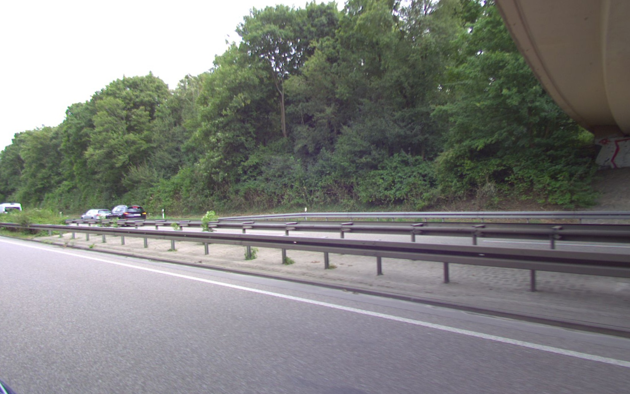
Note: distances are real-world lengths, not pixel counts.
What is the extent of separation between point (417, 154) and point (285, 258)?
21617mm

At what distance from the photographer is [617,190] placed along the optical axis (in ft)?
65.5

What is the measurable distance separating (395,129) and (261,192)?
14087 millimetres

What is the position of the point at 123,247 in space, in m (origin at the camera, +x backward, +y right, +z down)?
(-14.76, -7.55, 1.93)

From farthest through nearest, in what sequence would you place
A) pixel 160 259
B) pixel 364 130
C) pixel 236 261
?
pixel 364 130 → pixel 160 259 → pixel 236 261

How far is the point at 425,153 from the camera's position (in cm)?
2813

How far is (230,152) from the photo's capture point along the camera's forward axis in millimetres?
36944

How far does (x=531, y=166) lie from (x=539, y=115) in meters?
2.65

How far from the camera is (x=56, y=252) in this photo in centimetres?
1463

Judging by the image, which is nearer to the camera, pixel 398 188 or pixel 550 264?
pixel 550 264

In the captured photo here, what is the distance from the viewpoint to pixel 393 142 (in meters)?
27.3

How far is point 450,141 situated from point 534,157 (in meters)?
6.73

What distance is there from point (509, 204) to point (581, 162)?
13.1ft

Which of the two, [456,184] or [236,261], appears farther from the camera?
[456,184]

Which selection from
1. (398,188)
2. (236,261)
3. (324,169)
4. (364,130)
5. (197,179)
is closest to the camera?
(236,261)

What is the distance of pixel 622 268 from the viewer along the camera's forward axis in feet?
15.6

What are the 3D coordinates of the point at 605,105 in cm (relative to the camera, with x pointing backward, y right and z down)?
(-1773, 1329, -408)

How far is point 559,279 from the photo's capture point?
6.05 m

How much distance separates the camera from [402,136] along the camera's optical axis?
1044 inches

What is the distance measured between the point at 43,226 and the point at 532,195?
90.4 ft

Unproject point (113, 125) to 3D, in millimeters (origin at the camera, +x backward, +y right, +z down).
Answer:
(-53471, -28592, -9889)

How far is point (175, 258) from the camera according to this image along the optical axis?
11184 mm

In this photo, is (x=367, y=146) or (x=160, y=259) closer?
(x=160, y=259)
